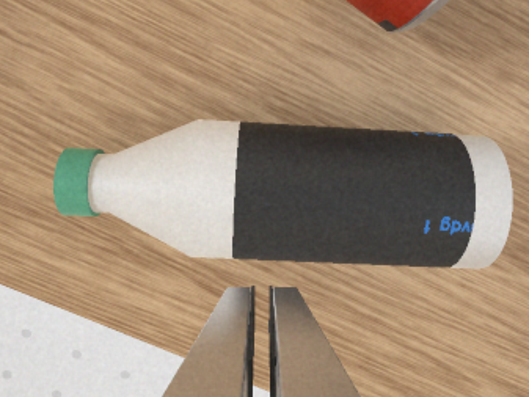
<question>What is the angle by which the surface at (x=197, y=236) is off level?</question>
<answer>23°.</answer>
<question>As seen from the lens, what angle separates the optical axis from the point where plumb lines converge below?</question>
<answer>18°.</answer>
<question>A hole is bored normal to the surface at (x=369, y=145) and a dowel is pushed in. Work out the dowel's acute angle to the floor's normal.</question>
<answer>61°.</answer>
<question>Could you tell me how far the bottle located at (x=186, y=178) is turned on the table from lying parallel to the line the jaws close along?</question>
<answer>3°.</answer>
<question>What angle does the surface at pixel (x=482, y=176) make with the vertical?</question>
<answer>54°.</answer>
